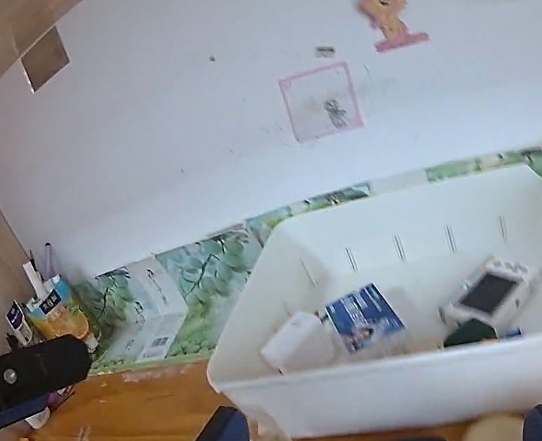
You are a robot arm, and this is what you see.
Does the white bin near column 422, row 397 lie beyond 20cm of the camera? (yes/no)
Answer "null" if you can't see it.
Answer: yes
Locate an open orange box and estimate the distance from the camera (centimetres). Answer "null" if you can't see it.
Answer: null
